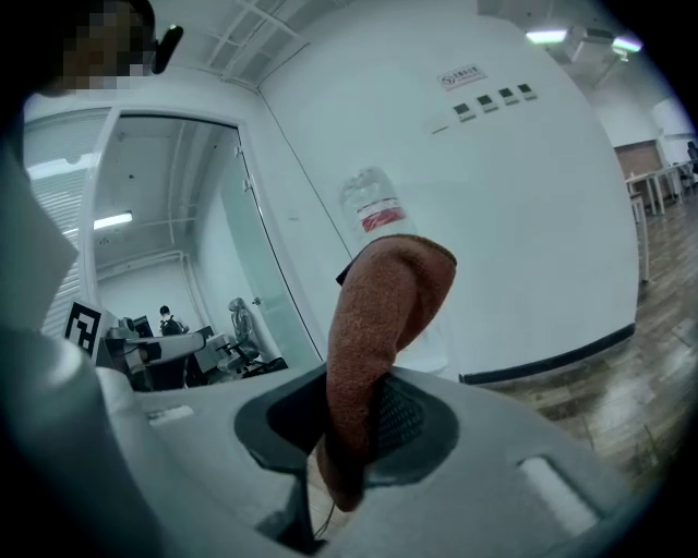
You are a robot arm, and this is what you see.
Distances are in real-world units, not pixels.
point (313, 247) ↔ point (266, 186) distance: 521 millimeters
point (498, 312) distance to camera: 629 millimeters
camera depth of point (338, 154): 813 millimeters
lens-to-point (207, 325) distance: 3114 millimeters
point (338, 154) distance from point (207, 325): 4394 millimeters
point (404, 221) z-depth: 599 millimeters
camera depth of point (266, 186): 930 millimeters
